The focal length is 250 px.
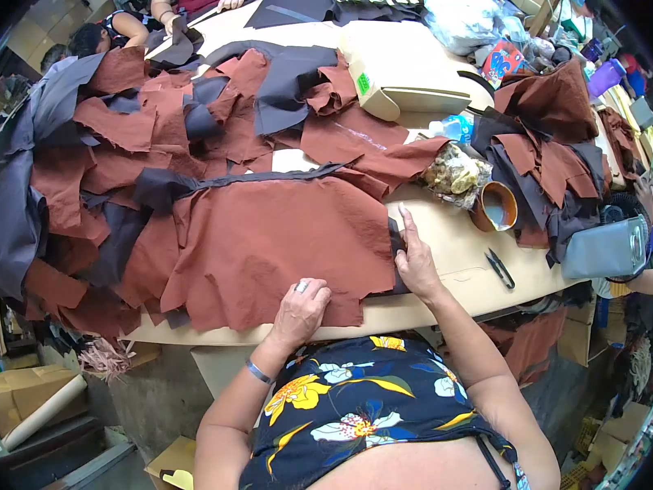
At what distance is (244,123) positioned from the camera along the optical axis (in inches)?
17.83

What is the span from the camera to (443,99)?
41.0 centimetres

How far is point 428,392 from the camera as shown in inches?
8.41

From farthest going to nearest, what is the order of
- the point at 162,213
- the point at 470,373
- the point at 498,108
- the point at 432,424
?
the point at 498,108 → the point at 162,213 → the point at 470,373 → the point at 432,424

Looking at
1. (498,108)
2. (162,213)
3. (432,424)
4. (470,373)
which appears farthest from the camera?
(498,108)

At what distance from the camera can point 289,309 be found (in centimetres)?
35.5

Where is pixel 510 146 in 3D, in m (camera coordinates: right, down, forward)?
(0.377, -0.205, 0.378)

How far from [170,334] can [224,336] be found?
136 millimetres

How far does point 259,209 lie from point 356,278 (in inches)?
7.83

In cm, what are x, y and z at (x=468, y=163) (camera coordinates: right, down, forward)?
(24.9, -14.5, 37.0)

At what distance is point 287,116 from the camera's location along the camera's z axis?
43.8 centimetres

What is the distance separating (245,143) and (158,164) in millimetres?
178

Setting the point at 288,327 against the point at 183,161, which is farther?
the point at 183,161

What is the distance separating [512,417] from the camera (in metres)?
0.165

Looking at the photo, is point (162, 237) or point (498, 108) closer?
point (162, 237)

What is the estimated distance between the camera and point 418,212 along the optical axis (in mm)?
437

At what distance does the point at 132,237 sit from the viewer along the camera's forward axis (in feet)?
1.087

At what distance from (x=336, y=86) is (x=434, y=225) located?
0.333 metres

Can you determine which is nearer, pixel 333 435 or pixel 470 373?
pixel 333 435

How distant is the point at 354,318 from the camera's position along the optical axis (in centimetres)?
40.5

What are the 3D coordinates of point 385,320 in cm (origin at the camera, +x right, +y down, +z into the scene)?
(10.1, 12.7, 40.6)

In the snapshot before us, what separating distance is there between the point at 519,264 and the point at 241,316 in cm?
55.3

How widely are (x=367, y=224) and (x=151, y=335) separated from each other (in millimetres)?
502
